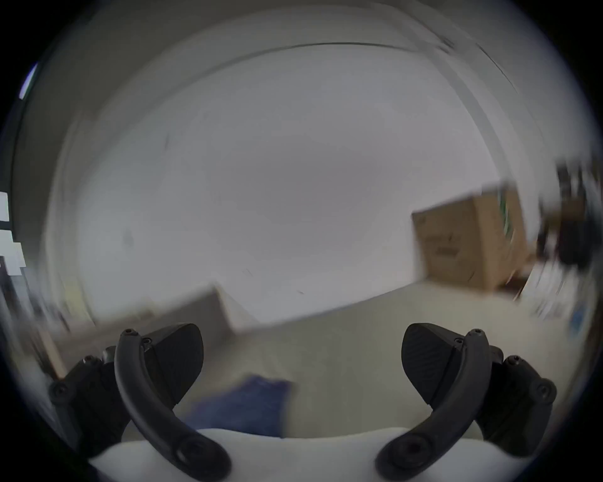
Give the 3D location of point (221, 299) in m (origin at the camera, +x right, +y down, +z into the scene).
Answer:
(-0.602, 0.433, 1.217)

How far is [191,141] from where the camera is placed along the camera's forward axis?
4.287 feet

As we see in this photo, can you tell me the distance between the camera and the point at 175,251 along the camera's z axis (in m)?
1.29

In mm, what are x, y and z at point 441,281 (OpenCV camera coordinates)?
(921, 262, 924)

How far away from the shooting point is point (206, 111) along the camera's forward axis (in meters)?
1.30

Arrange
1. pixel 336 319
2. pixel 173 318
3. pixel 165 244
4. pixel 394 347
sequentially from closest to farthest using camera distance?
pixel 394 347 < pixel 173 318 < pixel 336 319 < pixel 165 244

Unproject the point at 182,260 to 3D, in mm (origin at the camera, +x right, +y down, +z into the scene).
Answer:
(-995, 160, 1279)

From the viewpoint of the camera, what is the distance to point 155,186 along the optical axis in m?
1.33

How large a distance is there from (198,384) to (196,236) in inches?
42.12

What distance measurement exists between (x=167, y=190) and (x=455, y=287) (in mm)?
2316

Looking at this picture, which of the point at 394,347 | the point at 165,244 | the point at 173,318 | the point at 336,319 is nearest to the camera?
the point at 394,347

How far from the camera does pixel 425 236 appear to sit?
1047 mm

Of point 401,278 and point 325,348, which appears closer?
point 325,348

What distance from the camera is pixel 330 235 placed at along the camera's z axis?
3.908 feet

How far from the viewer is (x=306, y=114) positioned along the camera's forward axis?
1.22 metres

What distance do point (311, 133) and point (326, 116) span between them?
22.3 centimetres

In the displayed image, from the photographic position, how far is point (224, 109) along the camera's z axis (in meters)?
1.29

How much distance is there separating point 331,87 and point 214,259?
180.0 cm

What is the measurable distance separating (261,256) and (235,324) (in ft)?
1.91

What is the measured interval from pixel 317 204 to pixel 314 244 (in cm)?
27.5

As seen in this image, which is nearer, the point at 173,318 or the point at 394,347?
the point at 394,347

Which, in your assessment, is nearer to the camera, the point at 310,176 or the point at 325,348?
the point at 325,348

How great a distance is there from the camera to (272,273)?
121.8 centimetres
